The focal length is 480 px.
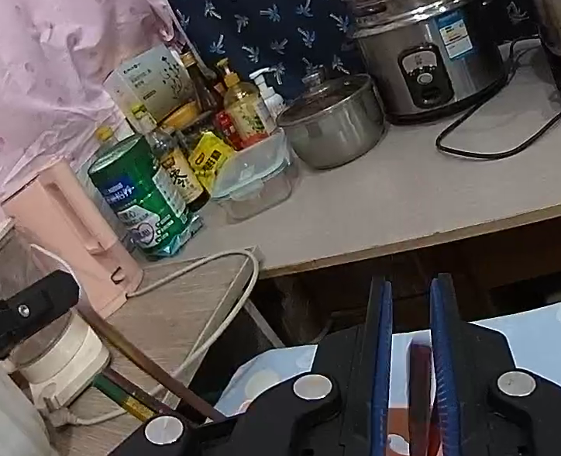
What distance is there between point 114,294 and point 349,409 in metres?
0.71

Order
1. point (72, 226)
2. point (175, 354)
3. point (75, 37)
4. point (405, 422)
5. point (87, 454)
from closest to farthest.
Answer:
point (405, 422), point (87, 454), point (175, 354), point (72, 226), point (75, 37)

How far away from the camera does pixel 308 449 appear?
0.239 ft

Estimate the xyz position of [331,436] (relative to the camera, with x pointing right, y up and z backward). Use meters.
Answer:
(0.007, -0.035, -0.075)

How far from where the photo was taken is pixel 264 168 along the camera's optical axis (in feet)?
2.59

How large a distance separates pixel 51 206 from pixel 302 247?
0.38m

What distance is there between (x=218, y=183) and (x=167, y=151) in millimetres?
171

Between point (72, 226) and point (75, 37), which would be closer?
point (72, 226)

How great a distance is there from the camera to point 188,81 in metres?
1.19

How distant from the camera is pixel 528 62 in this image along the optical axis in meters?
0.80

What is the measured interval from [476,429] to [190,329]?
53.3cm

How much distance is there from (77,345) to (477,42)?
2.536ft

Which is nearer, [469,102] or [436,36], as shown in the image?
[436,36]

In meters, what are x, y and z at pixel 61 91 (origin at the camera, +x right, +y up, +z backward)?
(-0.466, 0.258, -0.892)

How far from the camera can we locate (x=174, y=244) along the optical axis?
2.814 feet

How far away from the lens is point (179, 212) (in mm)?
874

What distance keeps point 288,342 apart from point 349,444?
2.457 ft

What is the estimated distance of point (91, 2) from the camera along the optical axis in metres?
0.94

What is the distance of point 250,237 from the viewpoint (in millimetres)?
766

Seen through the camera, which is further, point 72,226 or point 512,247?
point 72,226

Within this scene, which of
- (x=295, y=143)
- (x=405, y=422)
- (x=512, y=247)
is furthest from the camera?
(x=295, y=143)

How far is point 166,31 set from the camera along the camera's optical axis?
3.861 feet

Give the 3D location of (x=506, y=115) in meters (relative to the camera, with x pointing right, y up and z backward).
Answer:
(0.345, 0.173, -0.668)
